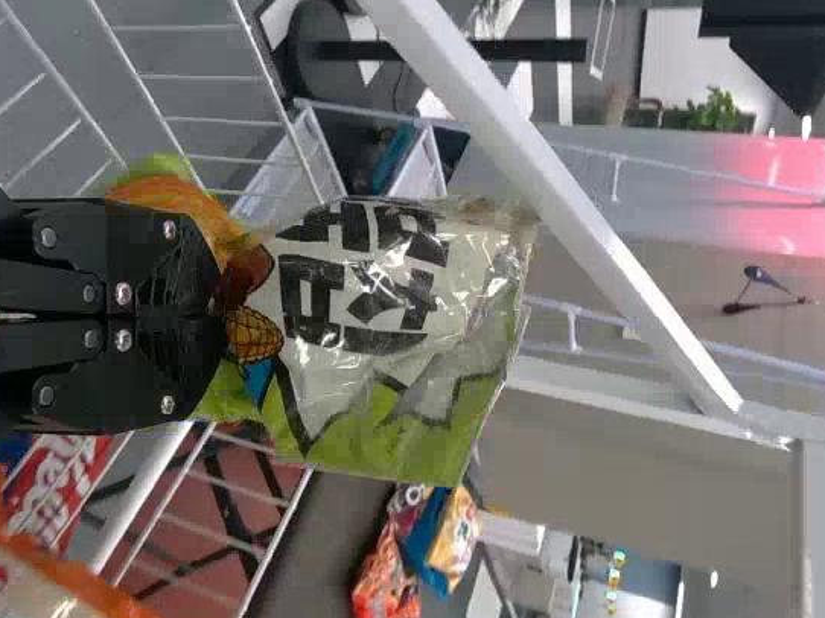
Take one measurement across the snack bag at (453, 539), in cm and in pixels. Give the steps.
Real span ≈ 17.1 cm
Endpoints: (443, 571), (469, 493)
Span in the image = √((469 - 443)² + (571 - 493)²) = 82 px
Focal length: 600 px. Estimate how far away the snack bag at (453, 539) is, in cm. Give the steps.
Depth = focal length · real span / span in the image = 600 · 17.1 / 82 = 125.1 cm
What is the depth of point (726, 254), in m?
1.68
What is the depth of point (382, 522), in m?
1.17
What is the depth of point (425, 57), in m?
0.20
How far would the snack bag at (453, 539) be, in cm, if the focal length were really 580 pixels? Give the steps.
Depth = focal length · real span / span in the image = 580 · 17.1 / 82 = 121.0 cm
